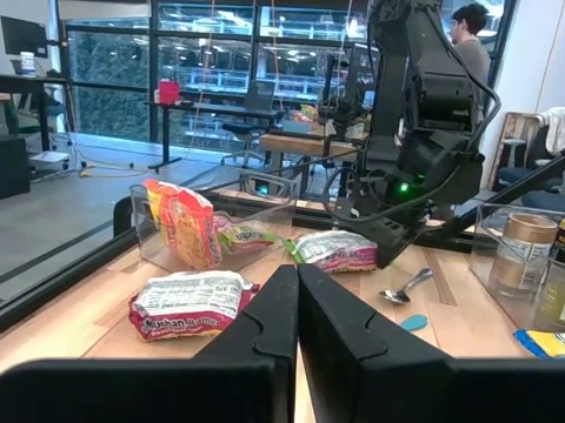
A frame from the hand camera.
Is it the case that the surface at x=483, y=328 is closer to the camera than the surface at x=476, y=263? (Y/N)
Y
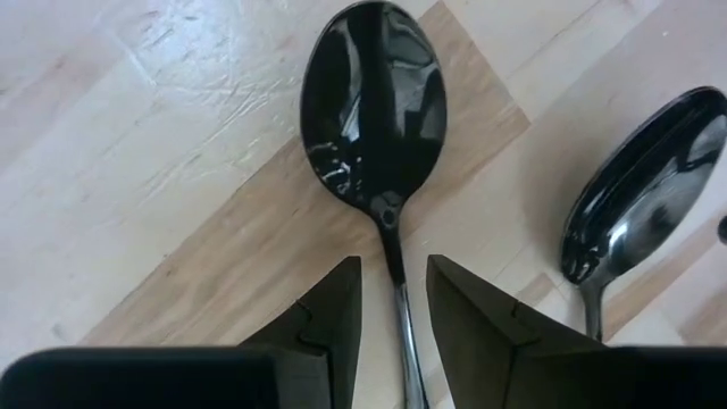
Is it the case that the surface at x=585, y=61 is closer to the camera than the surface at x=333, y=63? (Y/N)
N
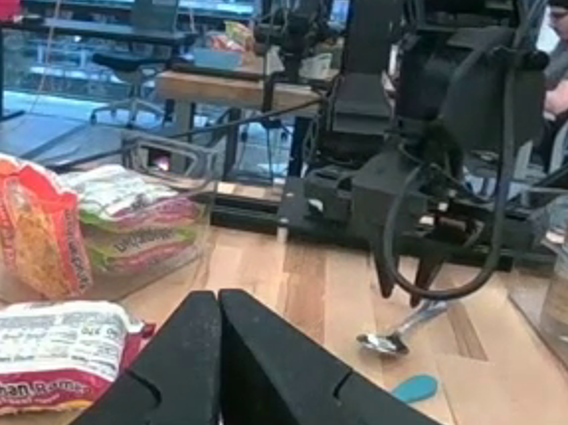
Is it the case that the surface at x=6, y=54 is closer to the camera than the surface at x=181, y=313? (Y/N)
N
